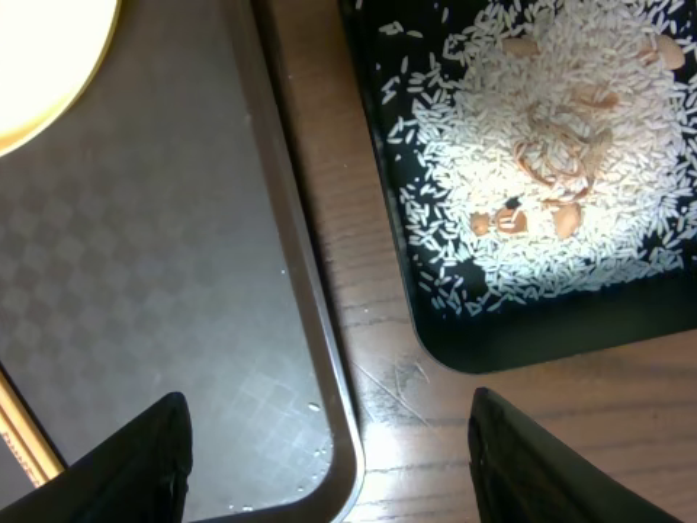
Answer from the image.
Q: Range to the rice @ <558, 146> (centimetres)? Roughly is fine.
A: 21 centimetres.
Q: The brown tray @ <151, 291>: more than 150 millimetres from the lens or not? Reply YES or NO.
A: YES.
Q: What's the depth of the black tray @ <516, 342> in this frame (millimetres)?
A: 208 millimetres.
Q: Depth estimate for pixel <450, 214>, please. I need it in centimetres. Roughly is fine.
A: 22 centimetres.
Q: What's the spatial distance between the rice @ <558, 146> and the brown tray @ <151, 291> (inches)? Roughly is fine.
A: 8 inches.
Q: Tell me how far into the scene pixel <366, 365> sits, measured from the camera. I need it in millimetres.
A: 235 millimetres.
